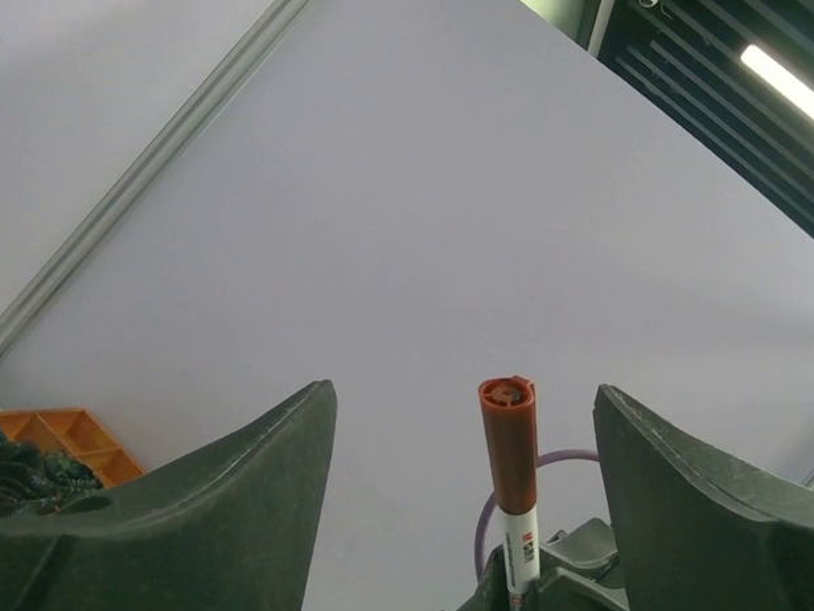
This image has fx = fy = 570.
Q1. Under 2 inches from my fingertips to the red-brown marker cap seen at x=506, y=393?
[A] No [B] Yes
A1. B

